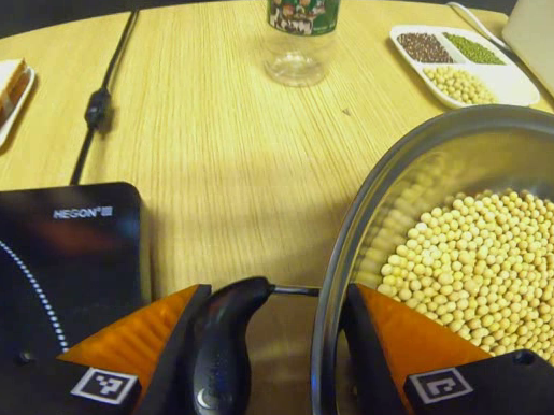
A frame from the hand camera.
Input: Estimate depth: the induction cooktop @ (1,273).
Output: Roughly 134 mm.
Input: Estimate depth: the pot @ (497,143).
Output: Roughly 175 mm.
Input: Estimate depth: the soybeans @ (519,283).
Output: Roughly 175 mm.
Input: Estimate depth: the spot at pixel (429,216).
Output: Roughly 199 mm.
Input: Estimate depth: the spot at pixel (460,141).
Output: Roughly 166 mm.
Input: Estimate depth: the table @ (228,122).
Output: Roughly 267 mm.
